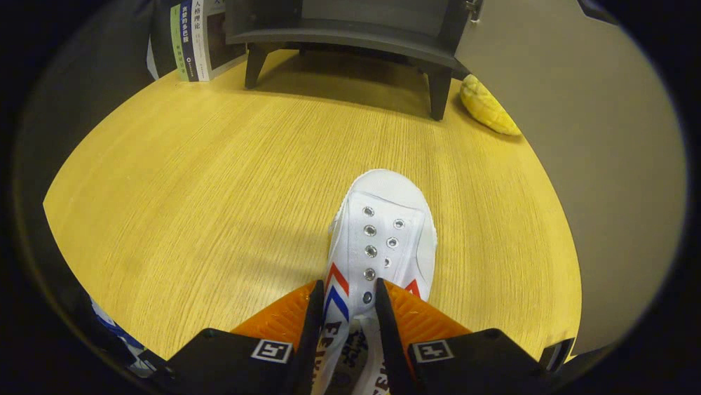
The point at (289, 52): more than 0.9 m from the lens or not? Return a boolean.
Answer: False
Work out how far the yellow wood-grain table at (195, 185) is from the camera's viewpoint. Answer in m. Number only.
Answer: 0.185
Let me know the depth of the point at (337, 106). Answer in m. Number only.
Answer: 0.281
Can you tell how far the point at (239, 248) is from the camera, in m? Number only.
Answer: 0.161
How far does the point at (519, 270) lie from the point of view of this shot, in m? Number only.
Answer: 0.172
What's the as-the-crow-flies distance from the point at (294, 179) to the yellow wood-grain table at (195, 185), in m? Number only.
Answer: 0.101
